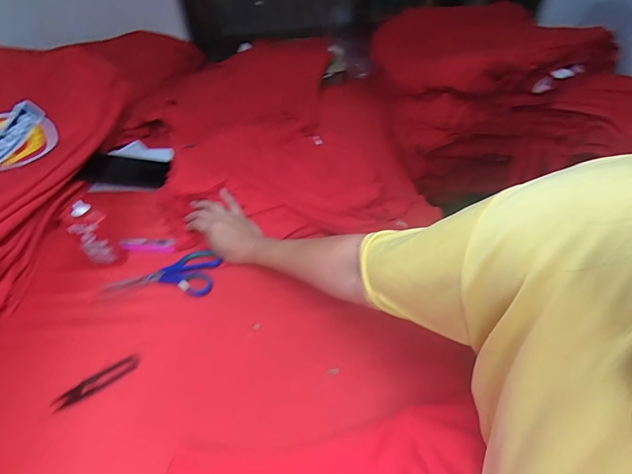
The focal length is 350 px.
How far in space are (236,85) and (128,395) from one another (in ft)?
2.731

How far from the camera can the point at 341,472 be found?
37.5 centimetres

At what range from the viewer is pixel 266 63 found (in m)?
1.061

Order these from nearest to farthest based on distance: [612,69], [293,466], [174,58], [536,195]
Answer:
1. [536,195]
2. [293,466]
3. [612,69]
4. [174,58]

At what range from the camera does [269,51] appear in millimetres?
1098

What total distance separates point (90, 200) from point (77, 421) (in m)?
0.433

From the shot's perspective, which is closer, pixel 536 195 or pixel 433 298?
pixel 536 195

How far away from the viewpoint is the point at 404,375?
44.1 cm

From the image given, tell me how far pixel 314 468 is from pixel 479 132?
29.28 inches

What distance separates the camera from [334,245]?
17.48 inches

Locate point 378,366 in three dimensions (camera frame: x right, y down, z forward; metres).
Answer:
(0.080, 0.167, 0.455)

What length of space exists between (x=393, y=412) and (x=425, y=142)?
0.609 meters

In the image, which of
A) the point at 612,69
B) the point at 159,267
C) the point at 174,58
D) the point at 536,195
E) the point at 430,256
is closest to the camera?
the point at 536,195

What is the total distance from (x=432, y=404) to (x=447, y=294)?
202mm

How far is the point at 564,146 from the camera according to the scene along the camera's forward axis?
2.234ft

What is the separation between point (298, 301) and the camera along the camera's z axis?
53.3 centimetres

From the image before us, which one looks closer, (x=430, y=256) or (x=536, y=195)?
(x=536, y=195)

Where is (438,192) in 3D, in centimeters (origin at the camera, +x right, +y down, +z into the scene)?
(32.2, -11.8, 93.0)

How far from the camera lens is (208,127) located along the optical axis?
2.622 ft

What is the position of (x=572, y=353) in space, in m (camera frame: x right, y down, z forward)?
(0.139, 0.064, 0.192)

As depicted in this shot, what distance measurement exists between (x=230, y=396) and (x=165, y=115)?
0.672 m

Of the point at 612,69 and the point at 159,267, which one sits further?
the point at 612,69

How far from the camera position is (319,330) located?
1.636ft
